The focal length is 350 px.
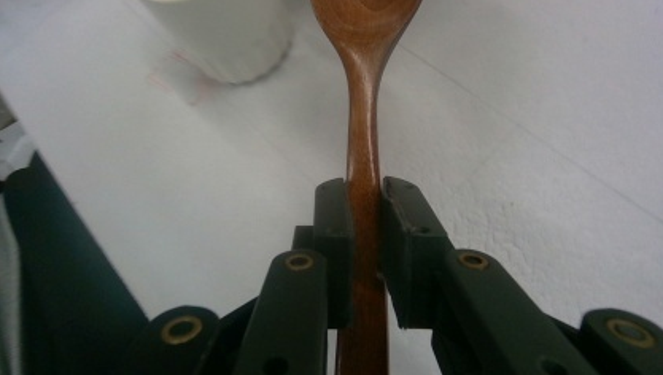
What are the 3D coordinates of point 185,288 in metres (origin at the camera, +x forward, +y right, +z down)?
(0.179, -0.076, 0.052)

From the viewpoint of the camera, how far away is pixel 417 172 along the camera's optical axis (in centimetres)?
17.4

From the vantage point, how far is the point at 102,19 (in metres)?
0.248

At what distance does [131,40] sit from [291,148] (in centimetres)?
14.9

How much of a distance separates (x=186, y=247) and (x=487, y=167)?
160mm

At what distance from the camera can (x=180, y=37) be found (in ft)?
0.556

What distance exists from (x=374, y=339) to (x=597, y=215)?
0.132 meters

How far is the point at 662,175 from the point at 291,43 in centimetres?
20.0

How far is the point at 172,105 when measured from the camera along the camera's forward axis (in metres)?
0.214

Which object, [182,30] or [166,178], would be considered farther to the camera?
[166,178]

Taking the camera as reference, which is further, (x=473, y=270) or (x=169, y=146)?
(x=169, y=146)

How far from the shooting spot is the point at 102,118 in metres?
0.221

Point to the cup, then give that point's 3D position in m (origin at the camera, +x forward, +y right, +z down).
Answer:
(228, 34), at (0.166, -0.050, -0.074)

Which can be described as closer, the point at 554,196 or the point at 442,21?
the point at 554,196

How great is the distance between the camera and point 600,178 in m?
0.157

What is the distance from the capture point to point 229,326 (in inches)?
2.39

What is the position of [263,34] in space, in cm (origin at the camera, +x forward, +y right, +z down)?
(17.9, -3.6, -8.0)

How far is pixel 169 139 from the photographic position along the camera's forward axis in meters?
0.207
